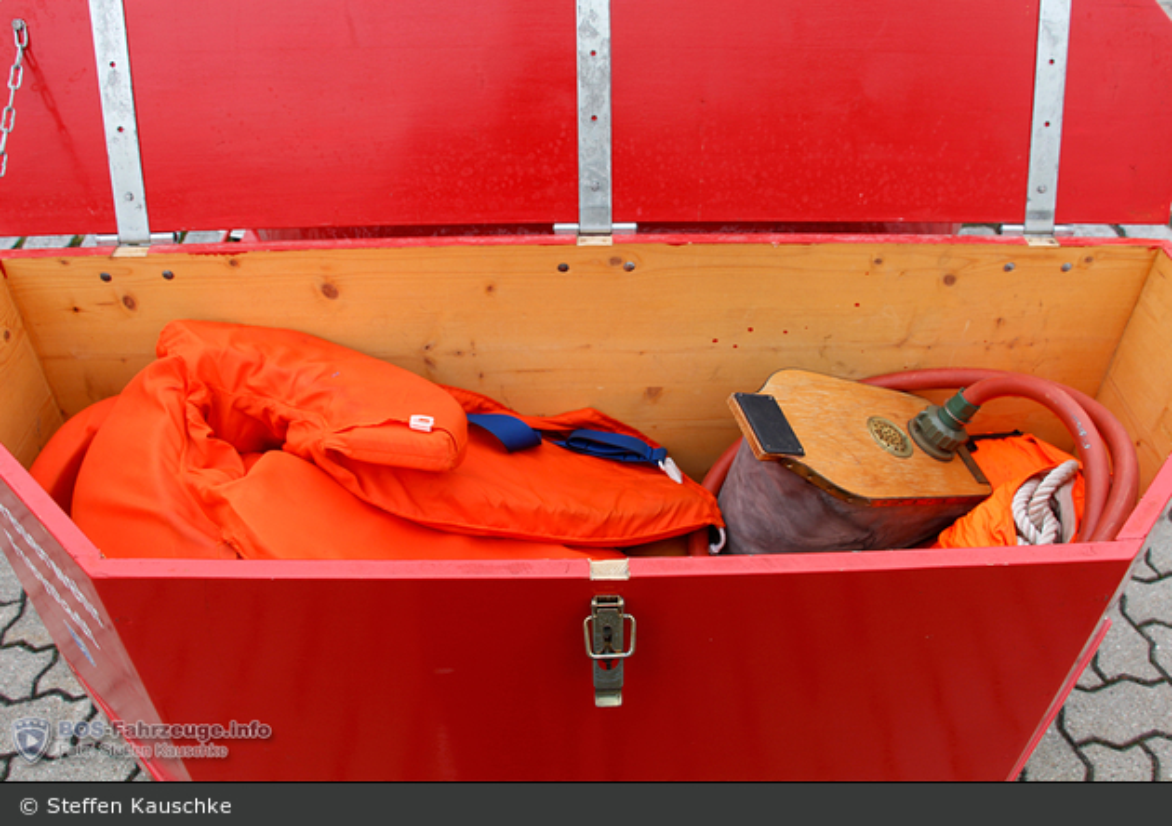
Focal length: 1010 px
Roughly how far is the coiled hose seen at (1057, 399) from the metal latch seen at (607, 648) in the actual scene? Give it in centimetres. A rough figure will do. Just the number.
61

What would you say the width of the white rope is? Give it in centimetres. A rough figure will do. Just the number.
6

How long do you think the metal latch is? Give it in centimetres. A rough figure will do. Just the number.
9

For my lab report, what is the width of the metal latch? Give it in centimetres. A rough figure will do. Just the number.
4

Compared to 4 cm, is the rubber hose coupling wider?
yes

How long would the orange inflatable fabric seen at (335, 462) be if I held it up to a ruler? Give it in centimetres. A rough figure will do. Just the number.
73

